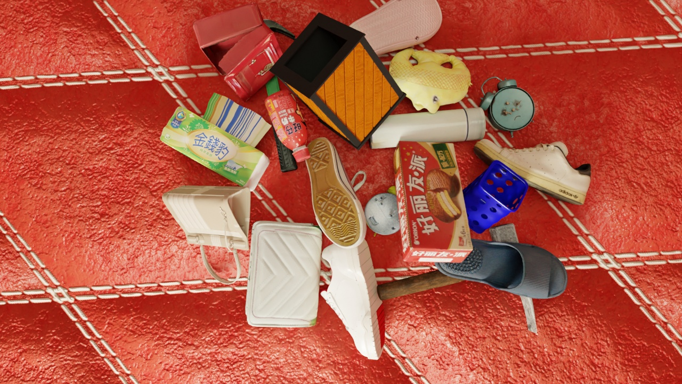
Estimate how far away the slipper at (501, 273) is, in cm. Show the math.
Edges: (437, 262), (558, 295)
Real span parallel to the image plane ≈ 23.5 cm
Apparent span = √((558 − 437)² + (295 − 262)²) = 125 px
Focal length ≈ 490 px
Distance = focal length × real span / apparent span = 490 × 23.5 / 125 = 92.1 cm
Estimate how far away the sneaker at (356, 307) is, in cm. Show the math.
Edges: (339, 246), (366, 357)
Real span parallel to the image plane ≈ 22.4 cm
Apparent span = √((366 − 339)² + (357 − 246)²) = 114 px
Distance = focal length × real span / apparent span = 490 × 22.4 / 114 = 96.3 cm
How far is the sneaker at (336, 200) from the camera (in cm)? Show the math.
Edges: (309, 143), (355, 246)
Real span parallel to the image plane ≈ 22.3 cm
Apparent span = √((355 − 309)² + (246 − 143)²) = 113 px
Distance = focal length × real span / apparent span = 490 × 22.3 / 113 = 96.7 cm
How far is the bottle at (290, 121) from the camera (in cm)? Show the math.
Edges: (277, 92), (303, 161)
Real span parallel to the image plane ≈ 14.5 cm
Apparent span = √((303 − 277)² + (161 − 92)²) = 74 px
Distance = focal length × real span / apparent span = 490 × 14.5 / 74 = 96.0 cm
